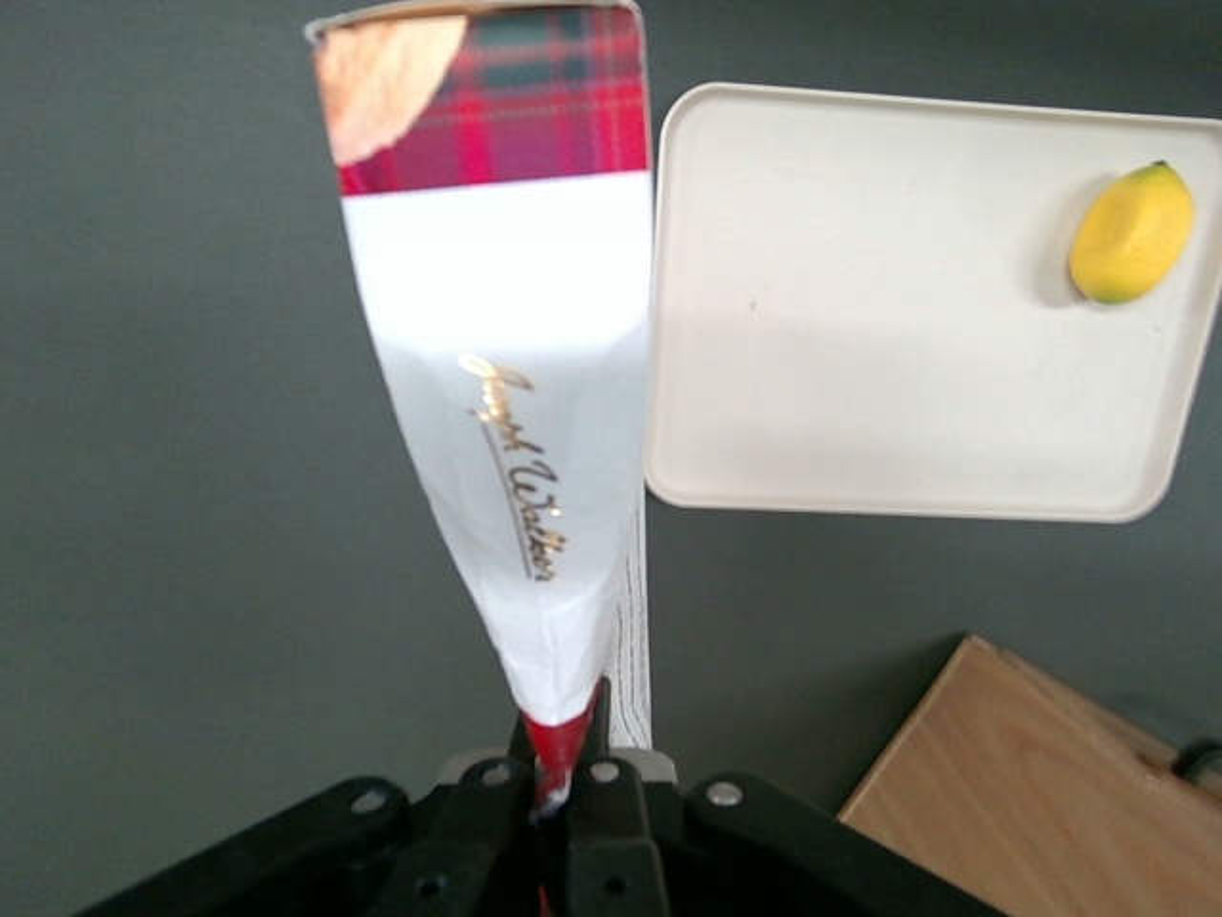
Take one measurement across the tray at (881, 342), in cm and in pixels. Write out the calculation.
Physical span ≈ 27.2 cm
Edges: (927, 514), (945, 102)
Span in the image = sqrt((945 - 927)^2 + (514 - 102)^2) = 412 px
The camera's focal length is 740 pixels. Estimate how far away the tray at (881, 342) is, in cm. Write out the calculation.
Depth = focal length * physical span / span in the image = 740 * 27.2 / 412 = 48.9 cm
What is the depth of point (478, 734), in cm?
56.0
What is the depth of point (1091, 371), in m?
0.51
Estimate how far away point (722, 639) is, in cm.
54.9
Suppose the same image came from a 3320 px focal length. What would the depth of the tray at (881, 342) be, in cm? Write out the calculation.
Depth = focal length * physical span / span in the image = 3320 * 27.2 / 412 = 219.2 cm
